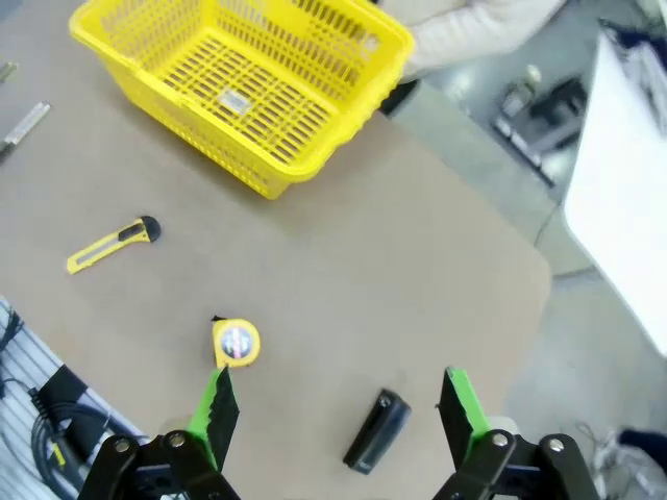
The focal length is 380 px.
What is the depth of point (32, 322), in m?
0.395
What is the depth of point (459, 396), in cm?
11.4
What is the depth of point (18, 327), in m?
0.491
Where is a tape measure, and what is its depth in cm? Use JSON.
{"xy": [236, 344], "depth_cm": 44.7}
